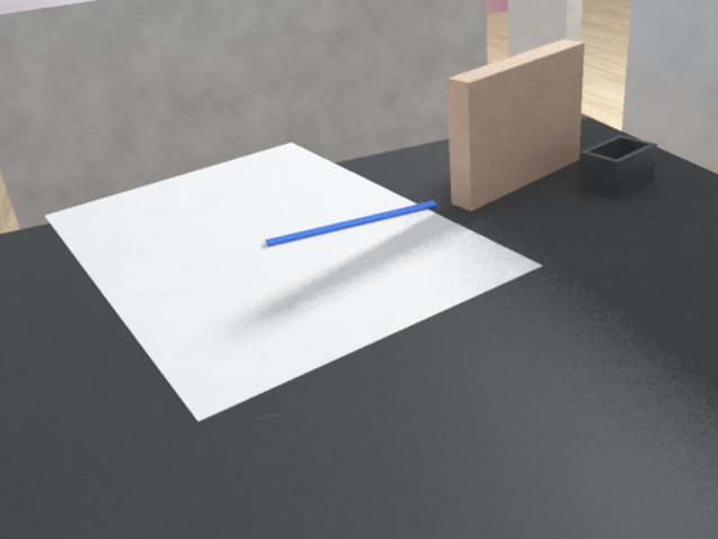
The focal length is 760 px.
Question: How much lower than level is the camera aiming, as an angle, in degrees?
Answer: Approx. 29°

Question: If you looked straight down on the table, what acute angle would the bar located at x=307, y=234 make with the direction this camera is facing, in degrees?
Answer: Approx. 74°

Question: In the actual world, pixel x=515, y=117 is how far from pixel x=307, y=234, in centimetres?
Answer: Approx. 26.8 centimeters

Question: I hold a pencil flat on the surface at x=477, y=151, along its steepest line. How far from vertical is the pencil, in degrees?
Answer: Approx. 0°

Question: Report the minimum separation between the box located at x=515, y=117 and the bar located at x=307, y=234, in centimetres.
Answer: Approx. 1.8 centimeters

